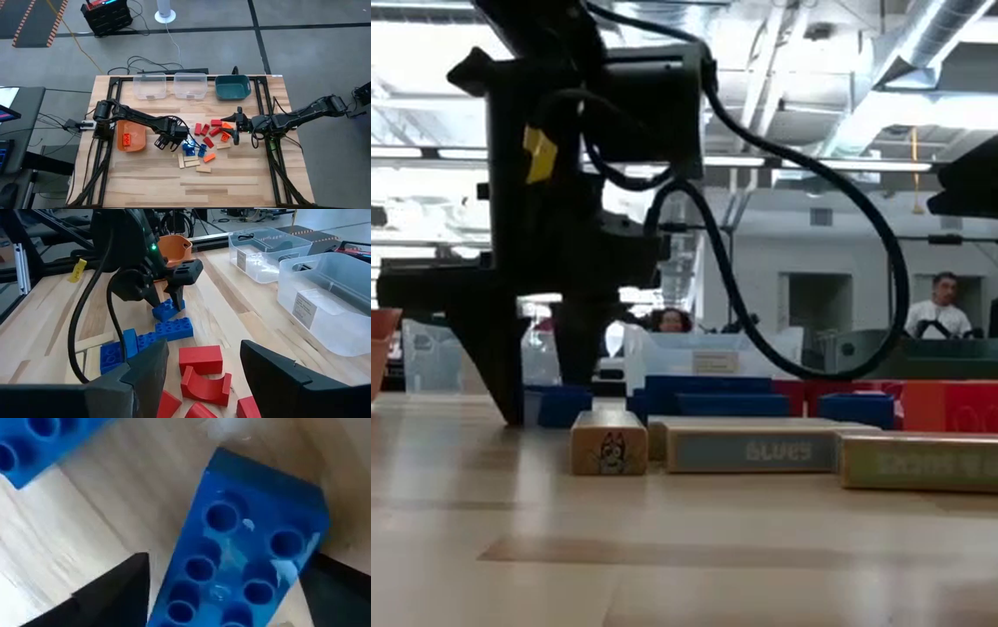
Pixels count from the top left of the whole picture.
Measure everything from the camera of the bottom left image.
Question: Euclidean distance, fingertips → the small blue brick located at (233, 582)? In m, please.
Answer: Something like 0.020 metres.

